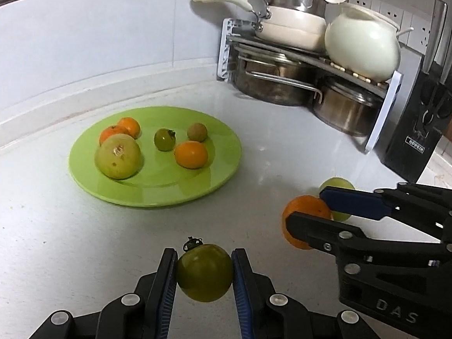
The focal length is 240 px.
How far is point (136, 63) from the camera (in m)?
0.42
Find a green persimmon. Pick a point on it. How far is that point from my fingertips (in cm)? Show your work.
Where the fingertips would meet: at (203, 256), depth ≈ 13.1 cm
Green persimmon: at (205, 273), depth ≈ 10.1 cm
Forward = object depth - fingertip depth = 10.1 - 13.1 = -3.0 cm
Right of the fingertips ≈ 0.1 cm
Down from the fingertips ≈ 0.0 cm
Straight-line distance = √(forward² + right² + down²) = √((-3.0)² + 0.1² + 0.0²) = 3.0 cm
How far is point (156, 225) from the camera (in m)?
0.22
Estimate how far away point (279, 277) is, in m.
0.19
